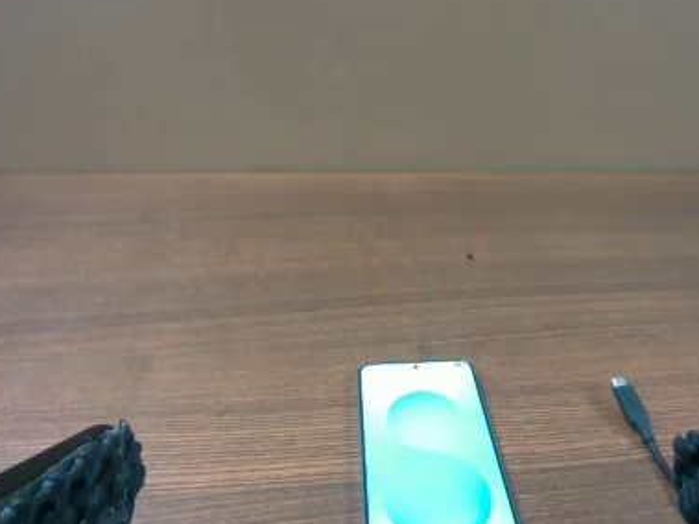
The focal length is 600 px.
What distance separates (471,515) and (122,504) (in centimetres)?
20.6

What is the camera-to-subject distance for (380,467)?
29.4cm

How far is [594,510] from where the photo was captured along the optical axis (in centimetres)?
27.7

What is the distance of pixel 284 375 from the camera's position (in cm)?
36.2

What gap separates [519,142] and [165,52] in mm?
354

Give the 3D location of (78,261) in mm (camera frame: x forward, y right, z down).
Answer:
(471, -201, -1)

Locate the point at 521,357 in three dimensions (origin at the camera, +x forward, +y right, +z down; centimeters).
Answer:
(37.2, 10.9, 6.0)

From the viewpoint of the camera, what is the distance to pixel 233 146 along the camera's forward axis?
605 millimetres

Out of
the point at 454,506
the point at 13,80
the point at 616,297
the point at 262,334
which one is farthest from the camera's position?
the point at 13,80

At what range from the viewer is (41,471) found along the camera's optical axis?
81mm

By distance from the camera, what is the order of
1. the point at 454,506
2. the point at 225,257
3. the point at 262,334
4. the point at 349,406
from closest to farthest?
the point at 454,506
the point at 349,406
the point at 262,334
the point at 225,257

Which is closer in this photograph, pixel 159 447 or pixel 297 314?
pixel 159 447

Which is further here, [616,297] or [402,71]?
[402,71]

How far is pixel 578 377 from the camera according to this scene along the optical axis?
35.6 centimetres

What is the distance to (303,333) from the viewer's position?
1.295 feet

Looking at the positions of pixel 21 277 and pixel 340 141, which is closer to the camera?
pixel 21 277

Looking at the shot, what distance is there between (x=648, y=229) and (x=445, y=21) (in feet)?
0.88

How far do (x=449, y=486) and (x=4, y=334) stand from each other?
290 mm

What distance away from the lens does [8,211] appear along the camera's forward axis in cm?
54.2

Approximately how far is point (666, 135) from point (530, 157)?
153 mm

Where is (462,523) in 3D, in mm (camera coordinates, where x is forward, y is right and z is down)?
(266, 51, 117)

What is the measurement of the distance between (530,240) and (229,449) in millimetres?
306

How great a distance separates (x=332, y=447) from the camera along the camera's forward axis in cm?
31.5
